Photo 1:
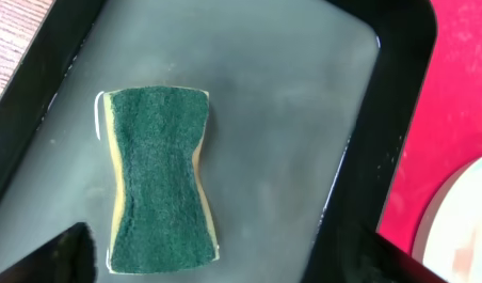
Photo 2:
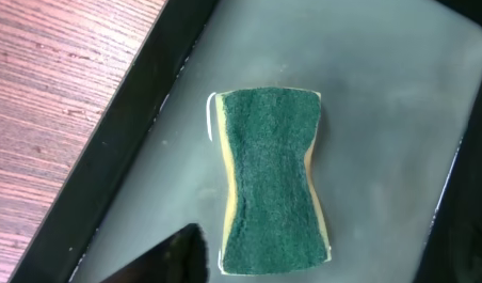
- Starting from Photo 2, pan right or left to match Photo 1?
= right
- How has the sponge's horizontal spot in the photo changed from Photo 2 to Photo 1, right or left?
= left
